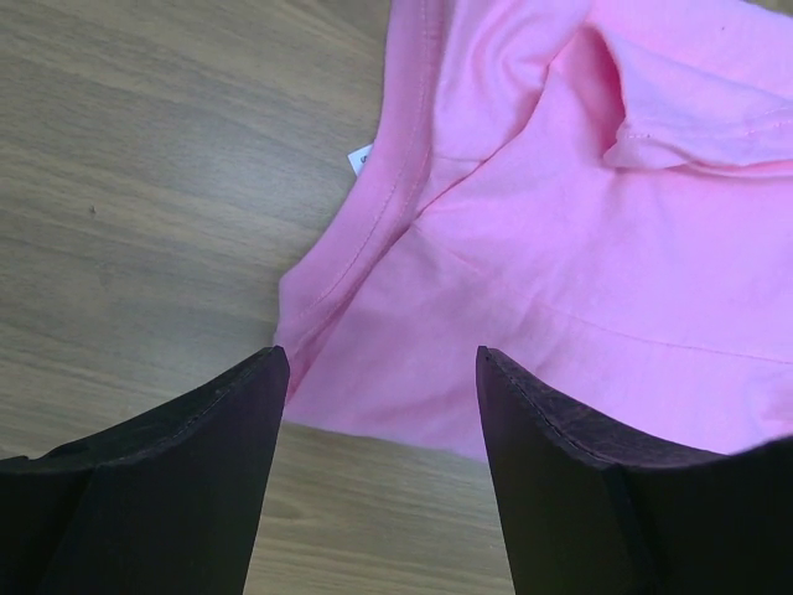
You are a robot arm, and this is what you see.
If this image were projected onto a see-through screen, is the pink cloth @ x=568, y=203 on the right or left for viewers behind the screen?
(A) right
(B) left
(B)

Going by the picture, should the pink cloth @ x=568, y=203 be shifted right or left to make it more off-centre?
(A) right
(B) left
(A)

